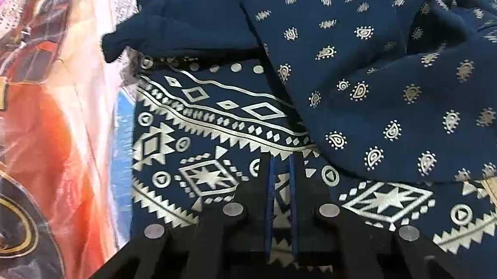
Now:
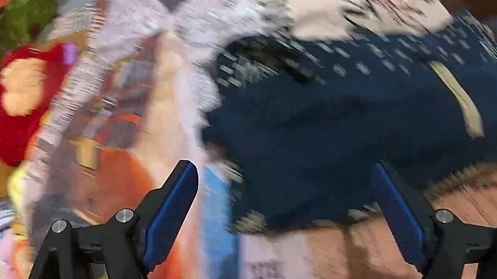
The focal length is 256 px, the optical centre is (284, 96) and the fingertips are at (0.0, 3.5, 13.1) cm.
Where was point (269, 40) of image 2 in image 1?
out of view
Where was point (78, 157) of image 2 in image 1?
out of view
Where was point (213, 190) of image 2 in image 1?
[123, 119]
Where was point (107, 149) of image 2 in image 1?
[15, 84]
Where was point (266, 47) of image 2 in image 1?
out of view
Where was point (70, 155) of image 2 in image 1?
out of view
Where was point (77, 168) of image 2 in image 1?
out of view
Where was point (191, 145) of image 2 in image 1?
[106, 69]
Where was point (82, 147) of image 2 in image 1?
out of view
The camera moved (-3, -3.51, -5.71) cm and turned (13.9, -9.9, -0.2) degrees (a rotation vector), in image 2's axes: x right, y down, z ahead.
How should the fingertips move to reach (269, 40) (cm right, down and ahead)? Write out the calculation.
Same point in image 1: out of view, so can't triangulate
Depth by eye ≈ 31.7 cm
Right of the camera ≈ -1.9 cm
Down from the camera ≈ -7.1 cm
From the fingertips = (right, down, depth) − fingertips = (-1.9, -7.1, 31.7) − (0.0, 3.5, 13.1) = (-1.9, -10.6, 18.6) cm
If I closed now, would that point be between the fingertips? no
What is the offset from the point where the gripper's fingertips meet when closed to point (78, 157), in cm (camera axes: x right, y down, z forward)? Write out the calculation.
Same point in image 1: out of view, so can't triangulate
Depth by eye ≈ 21.7 cm
Right of the camera ≈ -23.7 cm
Down from the camera ≈ 7.1 cm
From the fingertips = (right, down, depth) − fingertips = (-23.7, 7.1, 21.7) − (0.0, 3.5, 13.1) = (-23.7, 3.6, 8.6) cm
If I closed now, would that point be between the fingertips? no
